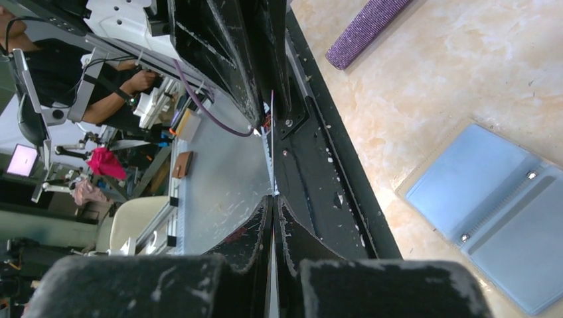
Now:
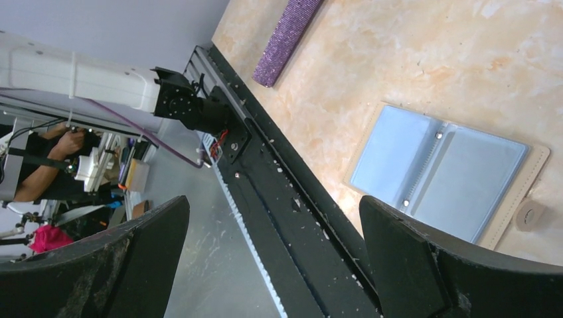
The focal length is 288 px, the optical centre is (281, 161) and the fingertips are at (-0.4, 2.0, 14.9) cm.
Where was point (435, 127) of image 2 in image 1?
[530, 165]
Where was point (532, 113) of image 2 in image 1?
out of view
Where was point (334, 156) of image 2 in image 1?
[394, 162]
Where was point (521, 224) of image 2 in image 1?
out of view
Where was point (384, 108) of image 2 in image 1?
[470, 126]
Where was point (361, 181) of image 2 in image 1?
[418, 199]
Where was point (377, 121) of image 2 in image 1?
[456, 138]
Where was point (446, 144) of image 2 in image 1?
[539, 188]
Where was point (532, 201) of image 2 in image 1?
out of view
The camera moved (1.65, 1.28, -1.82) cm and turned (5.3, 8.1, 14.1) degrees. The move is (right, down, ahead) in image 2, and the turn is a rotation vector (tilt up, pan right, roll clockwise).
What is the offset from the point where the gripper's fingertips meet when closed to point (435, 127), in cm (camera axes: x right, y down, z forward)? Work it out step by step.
In image 1: (530, 165)
Lens distortion: small, but the point shifts too little to triangulate reliably
Depth ~ 27.0 cm
Right of the camera = (x - centre x) * depth / focal length = (435 - 281) * 27.0 / 288 = 14.4 cm
Down from the camera = (y - centre y) * depth / focal length = (127 - 161) * 27.0 / 288 = -3.2 cm
From the fingertips = (right, down, depth) - fingertips = (14.4, -3.2, 27.0) - (-0.4, 2.0, 14.9) = (14.8, -5.2, 12.1) cm
Is that point where the fingertips would close? no
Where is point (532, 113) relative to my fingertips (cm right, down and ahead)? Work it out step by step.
In image 1: out of view, so can't triangulate
Depth ~ 22.6 cm
Right of the camera ~ 20.0 cm
Down from the camera ~ -3.8 cm
From the fingertips = (right, down, depth) - fingertips = (20.0, -3.8, 22.6) - (-0.4, 2.0, 14.9) = (20.4, -5.8, 7.7) cm
Is that point where the fingertips would close? no
